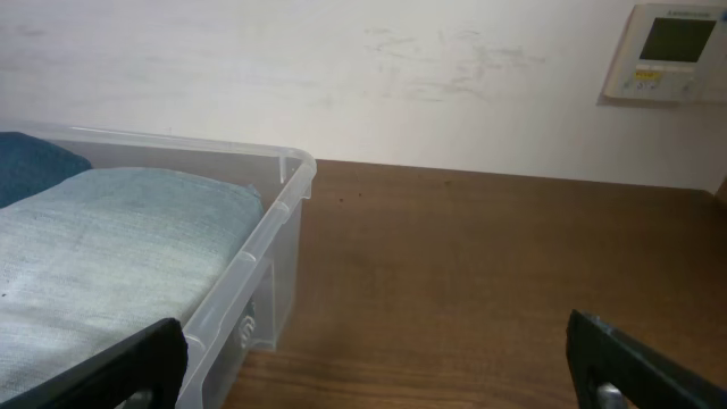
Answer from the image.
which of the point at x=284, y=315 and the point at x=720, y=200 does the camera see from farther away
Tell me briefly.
The point at x=720, y=200 is deeper.
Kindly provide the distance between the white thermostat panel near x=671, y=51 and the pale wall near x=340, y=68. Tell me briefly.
I get 46.3 cm.
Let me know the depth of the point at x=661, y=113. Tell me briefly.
That's 55.9 cm.
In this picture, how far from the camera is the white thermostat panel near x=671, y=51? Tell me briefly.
50.2 cm or so.
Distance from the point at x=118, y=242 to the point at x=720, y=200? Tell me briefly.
82.2 cm or so.
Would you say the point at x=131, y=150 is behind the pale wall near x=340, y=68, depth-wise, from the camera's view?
No
